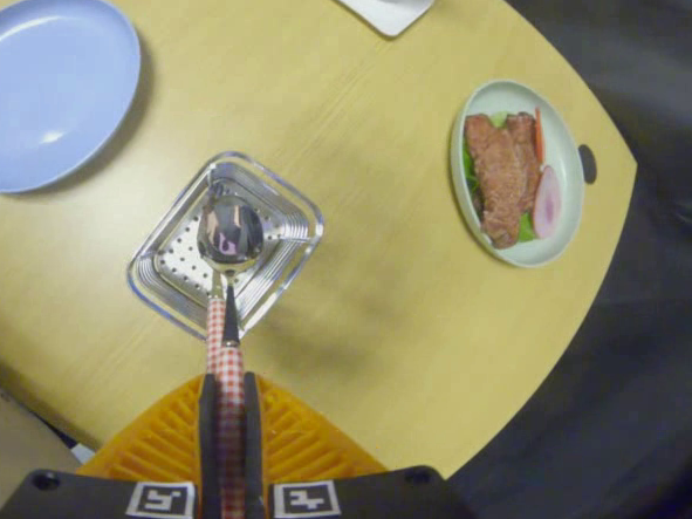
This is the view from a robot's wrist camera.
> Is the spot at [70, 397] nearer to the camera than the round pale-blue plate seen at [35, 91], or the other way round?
The round pale-blue plate seen at [35, 91].
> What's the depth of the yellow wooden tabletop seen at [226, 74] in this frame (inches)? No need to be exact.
11 inches.
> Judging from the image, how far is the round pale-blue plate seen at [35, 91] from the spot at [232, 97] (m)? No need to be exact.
0.18 meters.
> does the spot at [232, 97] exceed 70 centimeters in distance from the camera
No.
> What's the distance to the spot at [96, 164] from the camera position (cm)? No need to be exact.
25 centimeters.
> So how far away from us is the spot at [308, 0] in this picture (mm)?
302 millimeters.
